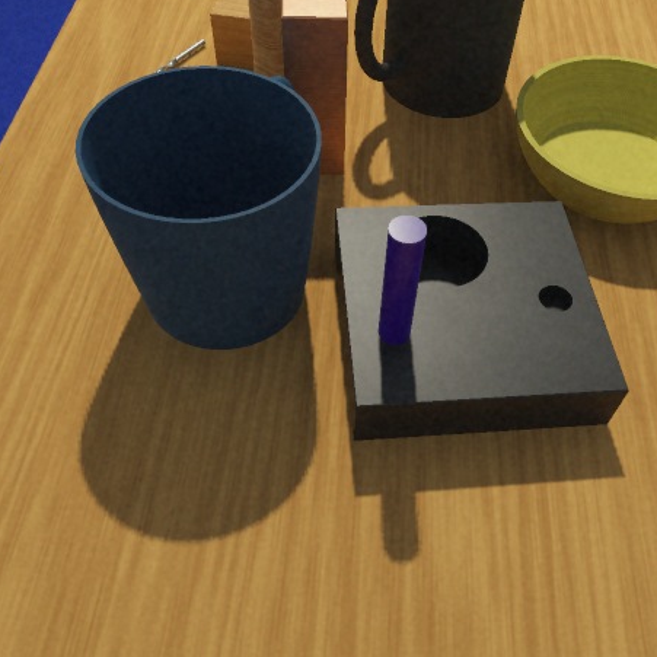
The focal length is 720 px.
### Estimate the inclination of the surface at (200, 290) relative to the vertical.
6°.

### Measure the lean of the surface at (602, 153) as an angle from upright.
90°.

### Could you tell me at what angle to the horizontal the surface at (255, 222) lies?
87°.

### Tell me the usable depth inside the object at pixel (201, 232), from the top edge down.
0.09 m.

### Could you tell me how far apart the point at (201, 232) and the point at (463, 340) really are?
0.12 m.

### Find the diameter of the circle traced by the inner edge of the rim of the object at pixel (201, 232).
0.09 m.

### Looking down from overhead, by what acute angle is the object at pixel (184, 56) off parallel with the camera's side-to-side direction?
55°.

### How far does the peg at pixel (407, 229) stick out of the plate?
0.06 m.

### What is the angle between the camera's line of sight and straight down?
37°.

